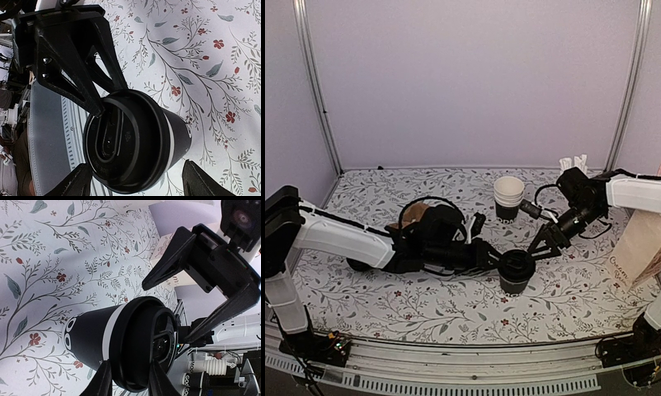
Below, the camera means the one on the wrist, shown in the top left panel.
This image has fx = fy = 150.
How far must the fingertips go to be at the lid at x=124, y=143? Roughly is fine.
Approximately 0.02 m.
